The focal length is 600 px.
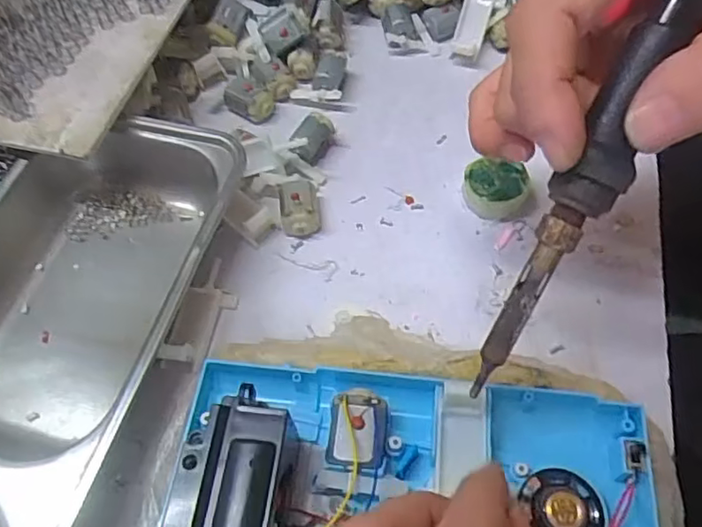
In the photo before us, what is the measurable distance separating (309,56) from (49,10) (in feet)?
0.466

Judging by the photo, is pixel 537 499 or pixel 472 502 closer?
pixel 472 502

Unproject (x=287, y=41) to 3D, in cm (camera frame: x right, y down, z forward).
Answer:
(-3.7, -13.0, 35.1)

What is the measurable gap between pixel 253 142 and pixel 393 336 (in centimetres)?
13.6

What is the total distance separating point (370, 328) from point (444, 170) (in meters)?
0.124

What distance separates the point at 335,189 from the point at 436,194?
55 mm

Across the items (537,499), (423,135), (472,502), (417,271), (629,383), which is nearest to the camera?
(472,502)

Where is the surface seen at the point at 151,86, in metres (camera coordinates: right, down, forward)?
(-0.111, -0.098, 0.333)

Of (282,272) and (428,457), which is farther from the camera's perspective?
(282,272)

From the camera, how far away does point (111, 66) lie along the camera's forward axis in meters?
0.308

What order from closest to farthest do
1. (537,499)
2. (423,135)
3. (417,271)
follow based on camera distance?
(537,499) < (417,271) < (423,135)

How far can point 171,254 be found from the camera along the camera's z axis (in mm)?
304

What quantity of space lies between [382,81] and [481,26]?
0.233ft

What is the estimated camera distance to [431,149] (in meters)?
0.339

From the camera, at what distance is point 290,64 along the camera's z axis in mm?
361

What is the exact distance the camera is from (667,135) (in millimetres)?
162

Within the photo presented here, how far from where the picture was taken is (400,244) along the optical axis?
1.010 feet

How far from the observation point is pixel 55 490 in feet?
0.715

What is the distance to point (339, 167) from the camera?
1.096 feet

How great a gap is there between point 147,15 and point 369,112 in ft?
0.436

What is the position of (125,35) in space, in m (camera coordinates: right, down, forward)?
(-0.120, -0.121, 0.320)

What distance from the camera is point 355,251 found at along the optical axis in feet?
1.000
